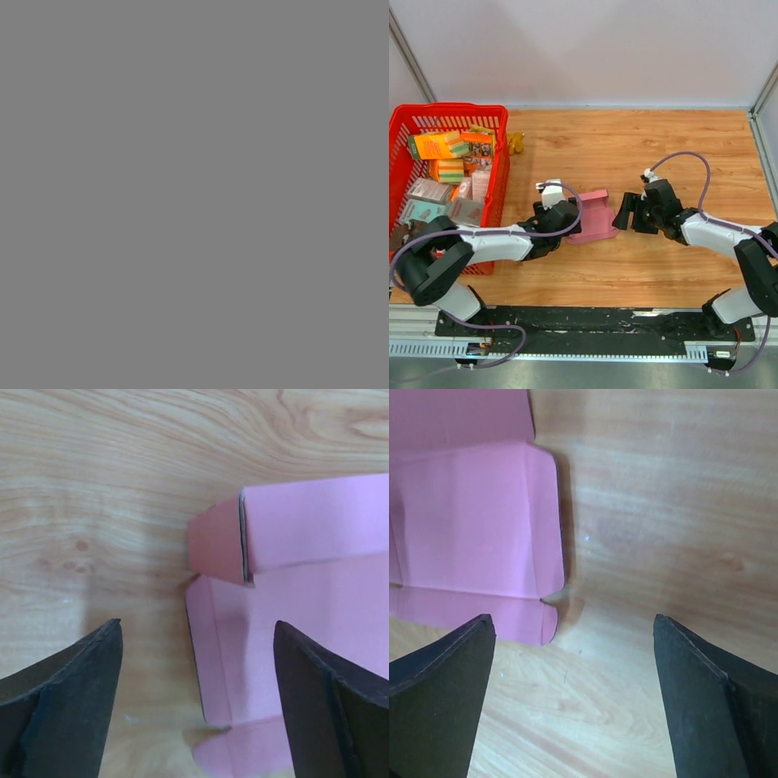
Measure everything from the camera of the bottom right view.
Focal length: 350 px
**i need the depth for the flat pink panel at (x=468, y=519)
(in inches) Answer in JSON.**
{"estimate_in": 7.6}

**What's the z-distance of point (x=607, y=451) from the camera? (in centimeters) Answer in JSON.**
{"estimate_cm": 14.8}

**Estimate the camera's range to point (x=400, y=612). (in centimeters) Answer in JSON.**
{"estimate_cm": 23.8}

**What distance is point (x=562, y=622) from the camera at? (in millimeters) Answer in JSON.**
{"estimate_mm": 182}

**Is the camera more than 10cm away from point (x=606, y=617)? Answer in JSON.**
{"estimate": true}

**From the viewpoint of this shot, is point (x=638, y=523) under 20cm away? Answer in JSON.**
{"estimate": true}

